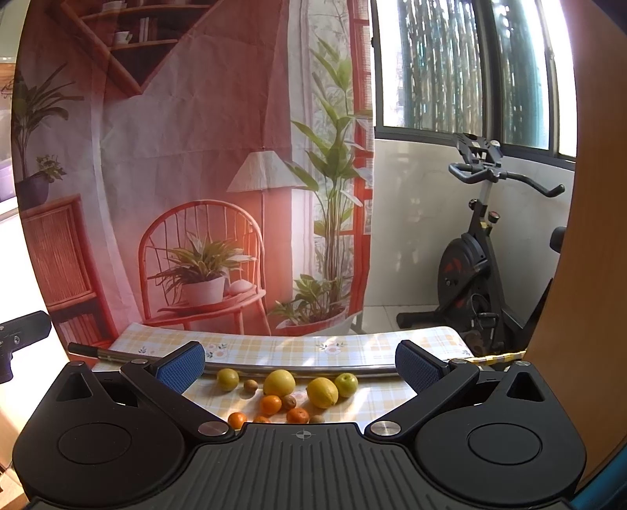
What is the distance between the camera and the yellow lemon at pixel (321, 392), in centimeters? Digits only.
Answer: 49.1
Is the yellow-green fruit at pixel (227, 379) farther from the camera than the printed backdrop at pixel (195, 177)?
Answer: no
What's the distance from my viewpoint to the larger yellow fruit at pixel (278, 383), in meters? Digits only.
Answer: 0.516
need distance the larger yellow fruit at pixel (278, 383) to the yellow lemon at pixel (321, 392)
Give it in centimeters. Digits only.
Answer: 8.3
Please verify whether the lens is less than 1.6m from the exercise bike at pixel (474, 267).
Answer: yes
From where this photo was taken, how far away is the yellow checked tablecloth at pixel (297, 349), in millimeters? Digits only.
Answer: 677
